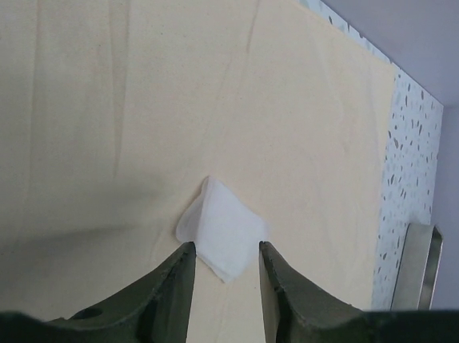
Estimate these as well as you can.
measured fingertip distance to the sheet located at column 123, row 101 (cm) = 9
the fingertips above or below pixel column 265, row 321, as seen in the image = above
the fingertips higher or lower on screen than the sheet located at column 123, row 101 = lower
